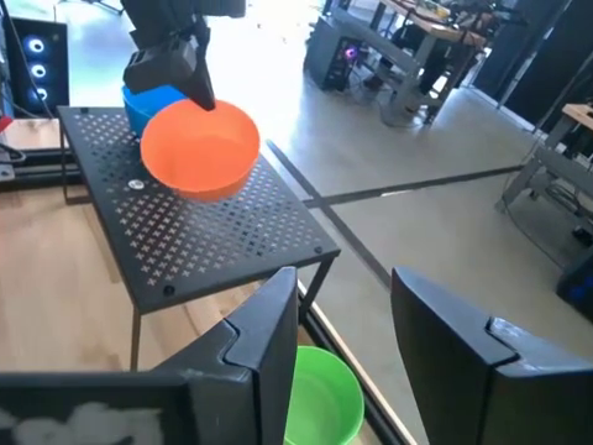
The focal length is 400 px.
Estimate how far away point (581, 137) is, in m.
2.571
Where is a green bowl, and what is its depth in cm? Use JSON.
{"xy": [326, 399], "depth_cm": 48.5}
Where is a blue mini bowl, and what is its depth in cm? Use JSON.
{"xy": [146, 103], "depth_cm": 48.9}
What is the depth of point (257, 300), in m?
0.082
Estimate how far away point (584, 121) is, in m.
2.422
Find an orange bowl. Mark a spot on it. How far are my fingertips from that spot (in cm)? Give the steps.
Where the fingertips would meet: pixel (355, 288), depth ≈ 10.9 cm
Orange bowl: pixel (200, 144), depth ≈ 44.9 cm
Forward = object depth - fingertip depth = 44.9 - 10.9 = 34.0 cm
Right of the fingertips ≈ -13.9 cm
Down from the fingertips ≈ -10.3 cm
Distance = √(forward² + right² + down²) = √(34.0² + (-13.9)² + (-10.3)²) = 38.1 cm
